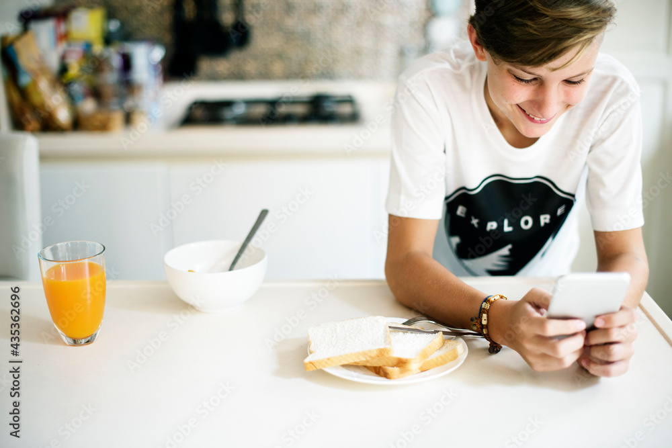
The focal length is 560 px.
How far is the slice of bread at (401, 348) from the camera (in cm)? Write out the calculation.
Edge pixels: (349, 363), (443, 335)
Real size: about 14.0 cm
Size in the image = sqrt((443 - 349)^2 + (363 - 335)^2) = 98 px
Depth = focal length * real size / size in the image = 560 * 14.0 / 98 = 80.0 cm
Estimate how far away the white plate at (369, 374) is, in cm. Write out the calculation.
Edge pixels: (323, 369), (457, 368)
Real size: about 18.2 cm
Size in the image = sqrt((457 - 323)^2 + (369 - 368)^2) = 134 px
Depth = focal length * real size / size in the image = 560 * 18.2 / 134 = 76.1 cm
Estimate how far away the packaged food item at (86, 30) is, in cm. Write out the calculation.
Edge pixels: (95, 7), (95, 47)
Real size: about 16.2 cm
Size in the image = 47 - 7 = 40 px
Depth = focal length * real size / size in the image = 560 * 16.2 / 40 = 226.8 cm
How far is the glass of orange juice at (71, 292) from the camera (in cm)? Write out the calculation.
Edge pixels: (70, 241), (76, 345)
Real size: about 15.7 cm
Size in the image = sqrt((76 - 70)^2 + (345 - 241)^2) = 104 px
Depth = focal length * real size / size in the image = 560 * 15.7 / 104 = 84.5 cm
